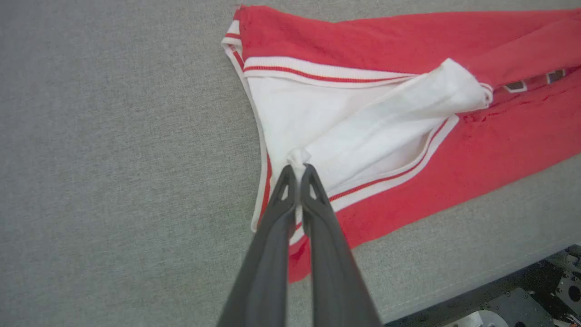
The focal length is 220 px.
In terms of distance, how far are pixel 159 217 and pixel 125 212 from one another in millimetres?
24

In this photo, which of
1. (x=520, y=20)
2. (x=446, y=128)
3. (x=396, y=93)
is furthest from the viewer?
(x=520, y=20)

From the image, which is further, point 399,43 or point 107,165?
point 399,43

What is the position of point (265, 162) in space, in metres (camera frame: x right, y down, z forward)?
(-0.018, 0.006, 0.162)

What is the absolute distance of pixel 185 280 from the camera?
0.15 m

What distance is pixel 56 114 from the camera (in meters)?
0.17

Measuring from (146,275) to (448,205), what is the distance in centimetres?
22.0

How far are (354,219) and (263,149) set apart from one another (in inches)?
3.22

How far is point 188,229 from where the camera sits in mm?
152

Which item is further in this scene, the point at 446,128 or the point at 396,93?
the point at 446,128

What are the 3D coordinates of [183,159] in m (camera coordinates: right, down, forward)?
(-0.078, 0.003, 0.161)

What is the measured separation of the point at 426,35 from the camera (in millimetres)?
184

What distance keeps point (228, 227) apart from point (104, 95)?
143 mm

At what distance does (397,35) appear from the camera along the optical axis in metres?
0.18

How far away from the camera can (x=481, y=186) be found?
16.3 cm

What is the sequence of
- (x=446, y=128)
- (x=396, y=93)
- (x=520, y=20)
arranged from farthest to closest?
(x=520, y=20), (x=446, y=128), (x=396, y=93)

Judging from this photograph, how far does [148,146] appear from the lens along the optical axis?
0.16 metres

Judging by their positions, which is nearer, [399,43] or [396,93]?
[396,93]

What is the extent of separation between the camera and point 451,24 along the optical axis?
0.610ft

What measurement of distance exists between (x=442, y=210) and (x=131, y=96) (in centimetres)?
25.7

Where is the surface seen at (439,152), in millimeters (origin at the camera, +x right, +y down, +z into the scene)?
(113, -2, 165)

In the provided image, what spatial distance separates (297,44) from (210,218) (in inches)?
5.70

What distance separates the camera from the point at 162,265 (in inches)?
5.81
